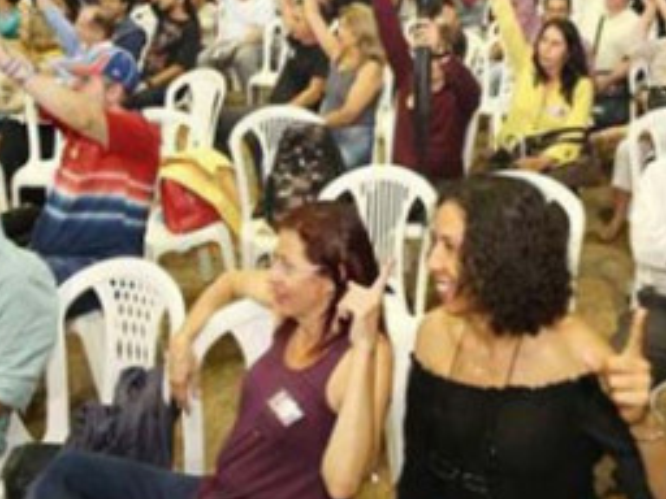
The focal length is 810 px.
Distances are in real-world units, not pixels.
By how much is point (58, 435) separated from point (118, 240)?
878 mm

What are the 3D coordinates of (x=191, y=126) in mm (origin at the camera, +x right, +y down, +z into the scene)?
(-697, -640, 4338)

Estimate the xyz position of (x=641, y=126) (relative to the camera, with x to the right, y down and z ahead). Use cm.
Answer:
(144, -58, 357)

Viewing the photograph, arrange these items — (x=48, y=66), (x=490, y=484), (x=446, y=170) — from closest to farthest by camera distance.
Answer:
1. (x=490, y=484)
2. (x=446, y=170)
3. (x=48, y=66)

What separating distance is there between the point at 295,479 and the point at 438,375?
38cm

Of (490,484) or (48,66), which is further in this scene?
(48,66)

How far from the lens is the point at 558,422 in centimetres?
155

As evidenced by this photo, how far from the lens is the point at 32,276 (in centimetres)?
223

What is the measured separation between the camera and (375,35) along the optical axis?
4.21m

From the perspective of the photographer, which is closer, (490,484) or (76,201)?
(490,484)

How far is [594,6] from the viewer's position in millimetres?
5195

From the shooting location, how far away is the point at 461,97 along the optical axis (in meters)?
3.73

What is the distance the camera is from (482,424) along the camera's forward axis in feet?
5.26

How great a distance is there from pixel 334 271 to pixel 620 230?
303 cm

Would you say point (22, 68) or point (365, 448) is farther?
point (22, 68)

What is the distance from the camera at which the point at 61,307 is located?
2.33 m

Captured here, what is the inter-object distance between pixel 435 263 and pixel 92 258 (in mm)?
1715

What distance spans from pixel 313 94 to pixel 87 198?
2063mm

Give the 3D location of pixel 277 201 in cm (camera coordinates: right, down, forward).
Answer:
(-20, -19, 321)

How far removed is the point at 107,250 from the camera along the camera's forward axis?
307 cm

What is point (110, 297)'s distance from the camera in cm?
249

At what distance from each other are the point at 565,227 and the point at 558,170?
231 centimetres

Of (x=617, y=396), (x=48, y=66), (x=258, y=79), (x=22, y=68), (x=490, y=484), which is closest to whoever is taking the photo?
(x=617, y=396)
